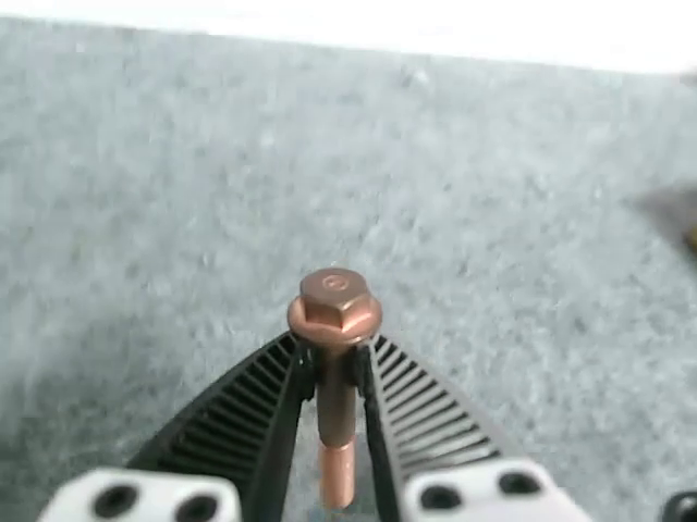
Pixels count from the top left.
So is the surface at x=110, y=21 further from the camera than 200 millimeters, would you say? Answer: yes
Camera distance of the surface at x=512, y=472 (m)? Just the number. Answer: 0.074
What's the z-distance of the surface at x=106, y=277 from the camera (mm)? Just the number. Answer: 216
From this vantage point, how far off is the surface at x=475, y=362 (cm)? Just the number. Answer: 22.4
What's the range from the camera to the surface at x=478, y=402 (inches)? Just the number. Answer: 8.3
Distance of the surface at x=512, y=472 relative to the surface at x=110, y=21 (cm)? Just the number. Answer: 37.2
